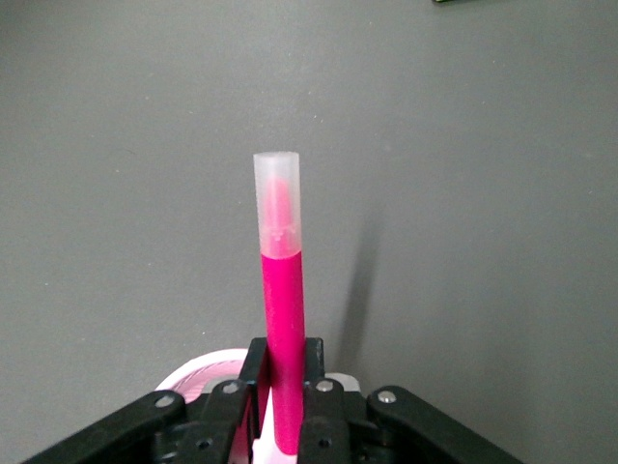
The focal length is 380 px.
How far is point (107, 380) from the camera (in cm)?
25.2
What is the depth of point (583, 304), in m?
0.283
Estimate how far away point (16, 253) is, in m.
0.284
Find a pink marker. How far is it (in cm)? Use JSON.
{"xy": [277, 176], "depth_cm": 12.0}
